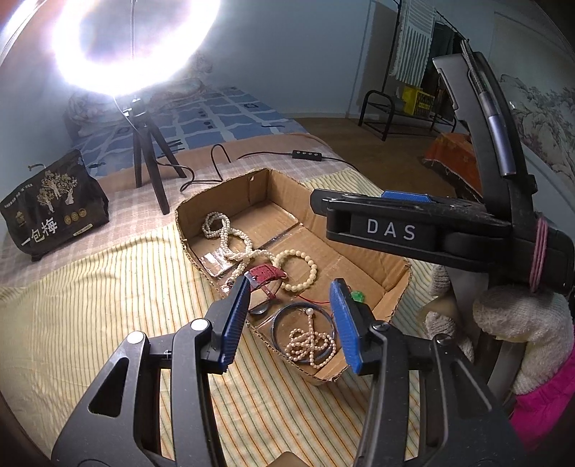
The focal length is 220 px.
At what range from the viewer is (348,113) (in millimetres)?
1952

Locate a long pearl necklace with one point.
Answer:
[230,237]

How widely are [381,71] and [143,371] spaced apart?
2521 millimetres

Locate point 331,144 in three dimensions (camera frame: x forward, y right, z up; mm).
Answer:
(1419, 296, 560)

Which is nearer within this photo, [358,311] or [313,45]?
[358,311]

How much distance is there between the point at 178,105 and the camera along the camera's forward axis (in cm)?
87.1

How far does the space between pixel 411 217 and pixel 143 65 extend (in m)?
0.37

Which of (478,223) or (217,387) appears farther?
(217,387)

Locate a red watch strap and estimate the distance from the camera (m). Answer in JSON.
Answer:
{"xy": [264, 273], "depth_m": 0.208}

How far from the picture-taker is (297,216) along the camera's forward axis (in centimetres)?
34.0

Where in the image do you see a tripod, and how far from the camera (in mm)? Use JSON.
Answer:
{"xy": [144, 144], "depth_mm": 290}

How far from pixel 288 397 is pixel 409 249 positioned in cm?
19.3

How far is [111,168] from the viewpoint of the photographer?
1.464 ft

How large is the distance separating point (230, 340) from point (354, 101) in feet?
7.60

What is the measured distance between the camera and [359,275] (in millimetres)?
278

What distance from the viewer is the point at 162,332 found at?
20.1cm

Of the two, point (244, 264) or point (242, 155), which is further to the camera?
point (242, 155)

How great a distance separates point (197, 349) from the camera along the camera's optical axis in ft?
0.21

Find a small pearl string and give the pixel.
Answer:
[311,343]

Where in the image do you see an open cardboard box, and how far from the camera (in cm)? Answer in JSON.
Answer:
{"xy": [392, 266], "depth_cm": 24.7}

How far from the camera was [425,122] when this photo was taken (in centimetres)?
226.1

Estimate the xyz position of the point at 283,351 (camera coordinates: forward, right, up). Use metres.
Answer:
(0.203, -0.005, -0.128)

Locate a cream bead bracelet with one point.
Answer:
(300,266)
